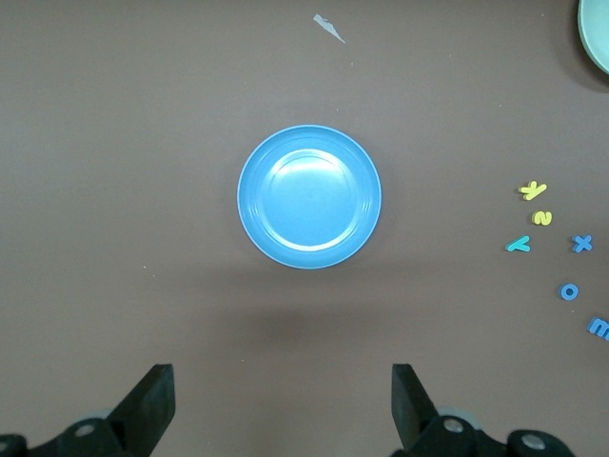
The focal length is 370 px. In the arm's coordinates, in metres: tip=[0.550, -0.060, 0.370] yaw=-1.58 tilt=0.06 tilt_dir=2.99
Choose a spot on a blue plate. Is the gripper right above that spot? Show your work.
Blue plate: pixel (309, 185)
Spot straight below the gripper: (302, 239)
Offset right in the picture ≈ 0.011 m
Offset up in the picture ≈ 0.076 m
Picture right, in the arm's axes = (cos(yaw), sin(yaw)) = (cos(-1.58), sin(-1.58)) = (-0.009, -1.000)
Picture up, in the arm's axes = (-sin(yaw), cos(yaw)) = (1.000, -0.009)
Move = offset right × picture right + offset up × picture up = 0.011 × (-0.009, -1.000) + 0.076 × (1.000, -0.009) = (0.076, -0.012) m
New position = tip + move = (0.550, -0.060) + (0.076, -0.012) = (0.626, -0.072) m
Length of the move = √(0.076² + (-0.012)²) = 0.077 m
Lined up (within 0.02 m)? 0.077 ≥ 0.02, so no
